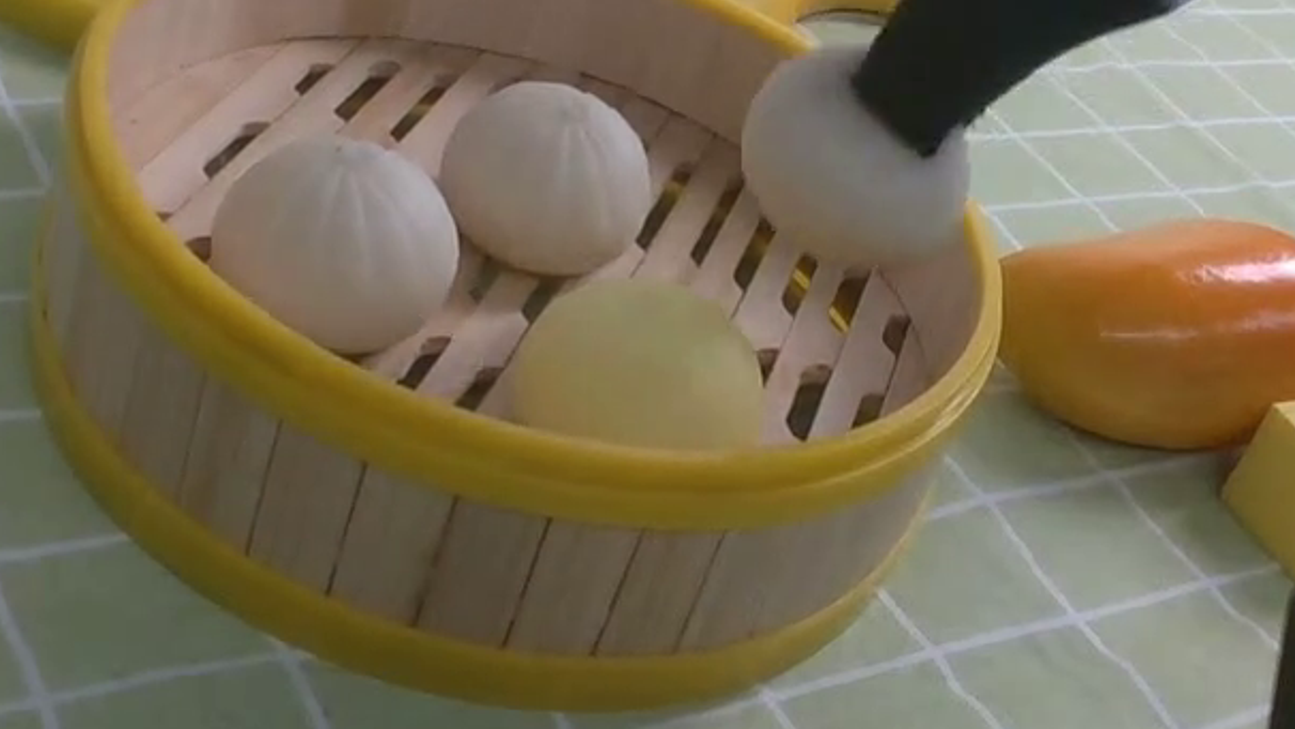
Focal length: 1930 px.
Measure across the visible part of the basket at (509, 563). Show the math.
Actual size ≈ 19.9 cm
Edges: (50, 207), (956, 423)
Size in the image = √((956 − 50)² + (423 − 207)²) = 931 px
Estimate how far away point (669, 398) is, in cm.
40.1
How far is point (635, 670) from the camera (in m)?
0.40
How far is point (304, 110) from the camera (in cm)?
50.3
